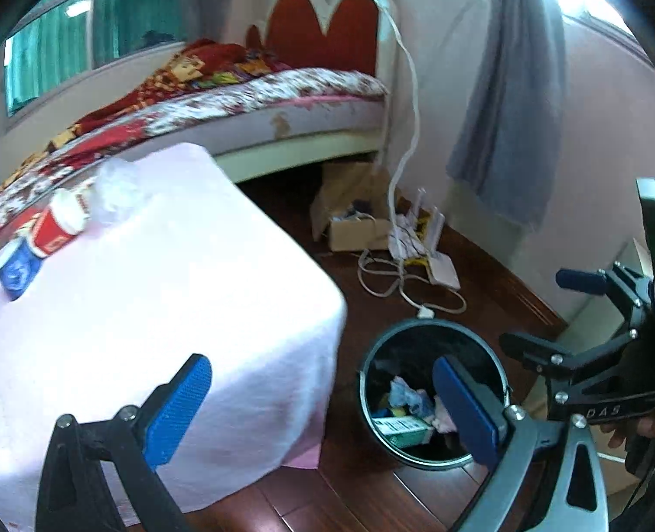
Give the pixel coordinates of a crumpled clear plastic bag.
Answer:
[115, 193]

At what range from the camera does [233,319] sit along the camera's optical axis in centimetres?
15.9

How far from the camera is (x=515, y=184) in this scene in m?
0.487

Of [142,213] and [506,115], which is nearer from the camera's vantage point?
[142,213]

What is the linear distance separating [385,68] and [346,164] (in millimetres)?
419

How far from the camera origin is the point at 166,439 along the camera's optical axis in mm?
61

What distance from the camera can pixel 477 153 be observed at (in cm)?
57.4

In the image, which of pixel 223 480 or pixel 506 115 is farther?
pixel 506 115

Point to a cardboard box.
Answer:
[354, 219]

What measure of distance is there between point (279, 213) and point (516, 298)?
0.962m

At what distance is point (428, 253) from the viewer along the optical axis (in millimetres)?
832

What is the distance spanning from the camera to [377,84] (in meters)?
0.760

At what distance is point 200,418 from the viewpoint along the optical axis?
0.473 ft

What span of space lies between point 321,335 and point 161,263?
149 millimetres

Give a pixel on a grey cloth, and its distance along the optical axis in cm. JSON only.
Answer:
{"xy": [510, 115], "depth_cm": 43.0}

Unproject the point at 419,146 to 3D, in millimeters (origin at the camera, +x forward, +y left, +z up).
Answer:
(872, -343, 445)

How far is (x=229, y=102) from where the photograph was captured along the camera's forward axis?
1.821 feet

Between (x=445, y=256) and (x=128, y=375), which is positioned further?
(x=445, y=256)

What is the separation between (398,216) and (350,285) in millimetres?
417

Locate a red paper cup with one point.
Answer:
[57,228]

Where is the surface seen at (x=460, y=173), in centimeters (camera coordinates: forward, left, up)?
(62.6, -36.0, 25.4)

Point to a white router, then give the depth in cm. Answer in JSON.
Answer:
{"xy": [436, 254], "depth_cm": 83.3}

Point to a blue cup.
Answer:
(18,271)
